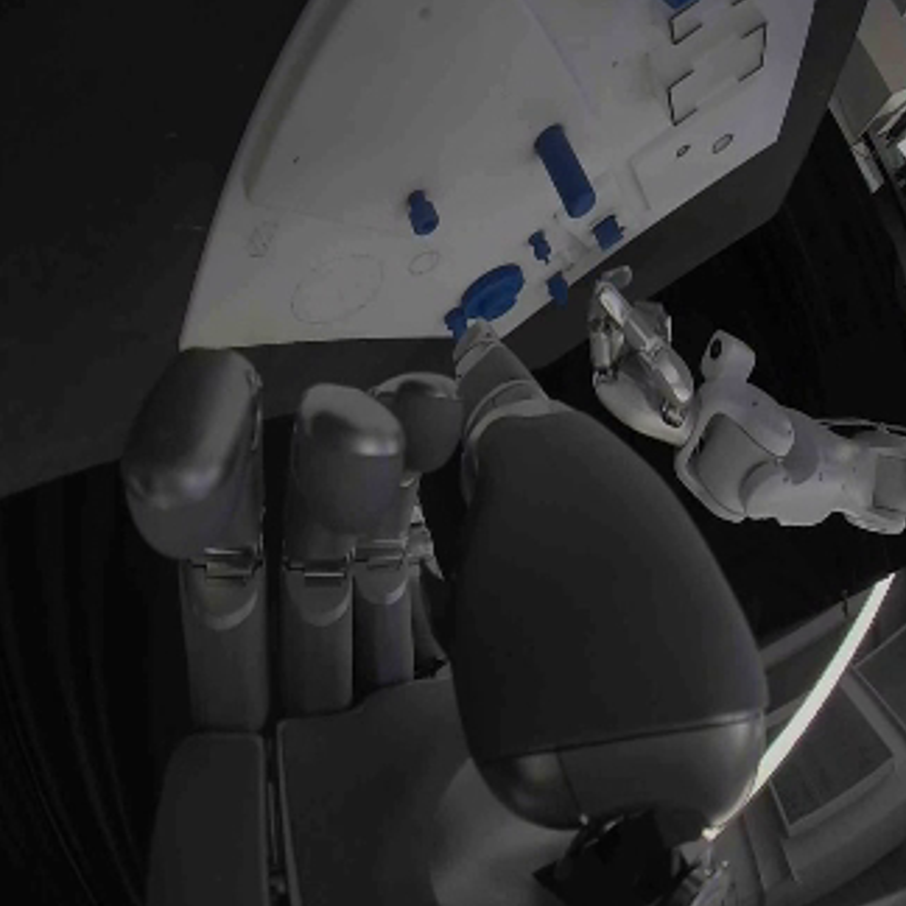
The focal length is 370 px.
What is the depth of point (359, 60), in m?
0.089
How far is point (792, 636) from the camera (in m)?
1.522
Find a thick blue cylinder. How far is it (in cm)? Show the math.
Pixel: (563, 169)
Edge pixels: (546, 133), (586, 213)
Span in the image = sqrt((586 - 546)^2 + (213 - 133)^2) = 89 px
Real span ≈ 3.9 cm
Depth = focal length * real span / span in the image = 370 * 3.9 / 89 = 16.2 cm
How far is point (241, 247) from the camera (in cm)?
14.7
